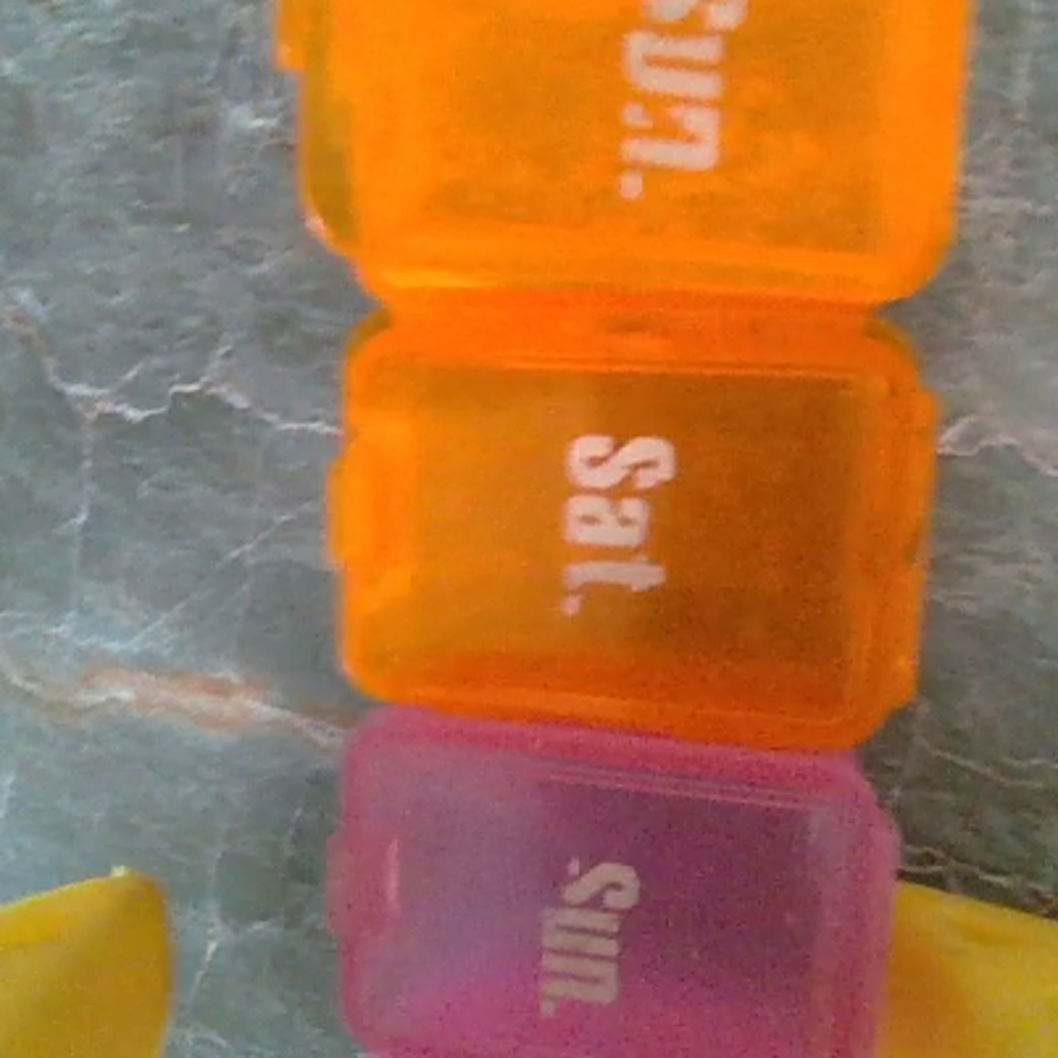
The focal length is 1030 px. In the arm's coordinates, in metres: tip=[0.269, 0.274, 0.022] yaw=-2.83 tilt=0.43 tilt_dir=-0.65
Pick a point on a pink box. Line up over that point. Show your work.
Pink box: at (590, 906)
Spot straight below the gripper: (509, 928)
Error right in the image ≈ 0.011 m
Error up in the image ≈ 0.013 m
Image right, in the arm's axes = (cos(yaw), sin(yaw)) = (cos(-2.83), sin(-2.83)) = (-0.952, -0.307)
Image up, in the arm's axes = (-sin(yaw), cos(yaw)) = (0.307, -0.952)
Move = error right × image right + error up × image up = 0.011 × (-0.952, -0.307) + 0.013 × (0.307, -0.952) = (-0.006, -0.016) m
New position = tip + move = (0.269, 0.274) + (-0.006, -0.016) = (0.263, 0.258) m
Length of the move = √((-0.006)² + (-0.016)²) = 0.017 m
Lined up already (within 0.02 m)? 0.017 < 0.02, so yes
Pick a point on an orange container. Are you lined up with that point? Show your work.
Orange container: at (619, 511)
Spot straight below the gripper: (509, 928)
Error right in the image ≈ 0.013 m
Error up in the image ≈ 0.040 m
Image right, in the arm's axes = (cos(yaw), sin(yaw)) = (cos(-2.83), sin(-2.83)) = (-0.952, -0.307)
Image up, in the arm's axes = (-sin(yaw), cos(yaw)) = (0.307, -0.952)
Move = error right × image right + error up × image up = 0.013 × (-0.952, -0.307) + 0.040 × (0.307, -0.952) = (0.000, -0.042) m
New position = tip + move = (0.269, 0.274) + (0.000, -0.042) = (0.269, 0.232) m
Length of the move = √(0.000² + (-0.042)²) = 0.042 m
Lined up (within 0.02 m)? 0.042 ≥ 0.02, so no
